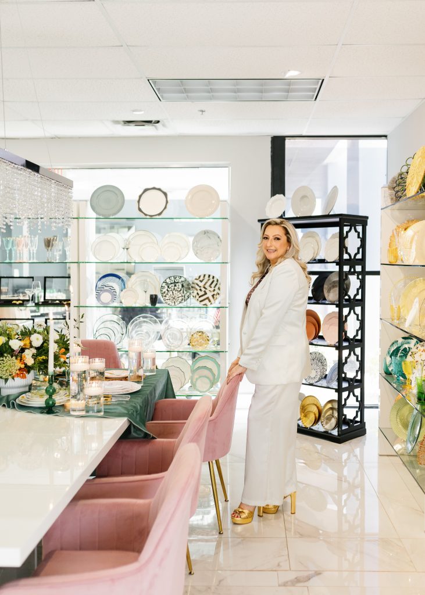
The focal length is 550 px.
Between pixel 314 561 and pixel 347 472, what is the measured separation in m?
1.26

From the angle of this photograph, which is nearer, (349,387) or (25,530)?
(25,530)

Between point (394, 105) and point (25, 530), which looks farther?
point (394, 105)

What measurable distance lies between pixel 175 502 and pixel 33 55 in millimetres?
3163

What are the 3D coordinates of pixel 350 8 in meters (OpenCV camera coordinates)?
(0.70, -1.48, 2.82)

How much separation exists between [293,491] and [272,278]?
47.5 inches

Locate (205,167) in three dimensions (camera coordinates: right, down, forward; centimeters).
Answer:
(-7, -136, 573)

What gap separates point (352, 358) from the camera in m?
5.25

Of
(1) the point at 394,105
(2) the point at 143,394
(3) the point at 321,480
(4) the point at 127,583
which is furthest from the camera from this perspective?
(1) the point at 394,105

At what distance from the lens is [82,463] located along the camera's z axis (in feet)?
5.97

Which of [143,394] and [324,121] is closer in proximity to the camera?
[143,394]

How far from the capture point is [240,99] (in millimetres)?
4363

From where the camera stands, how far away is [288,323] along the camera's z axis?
2996 millimetres

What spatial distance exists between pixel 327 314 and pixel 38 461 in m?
3.71

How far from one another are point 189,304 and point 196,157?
159 centimetres

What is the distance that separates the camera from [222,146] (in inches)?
220

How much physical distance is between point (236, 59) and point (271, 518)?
2.83 m

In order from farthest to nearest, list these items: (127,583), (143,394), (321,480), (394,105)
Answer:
(394,105)
(321,480)
(143,394)
(127,583)

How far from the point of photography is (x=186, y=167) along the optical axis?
19.0ft

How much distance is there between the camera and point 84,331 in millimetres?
5176

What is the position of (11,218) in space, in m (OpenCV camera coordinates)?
(-1.29, -0.51, 3.55)

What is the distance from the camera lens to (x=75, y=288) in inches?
207

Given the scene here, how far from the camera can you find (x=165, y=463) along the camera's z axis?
2590 millimetres
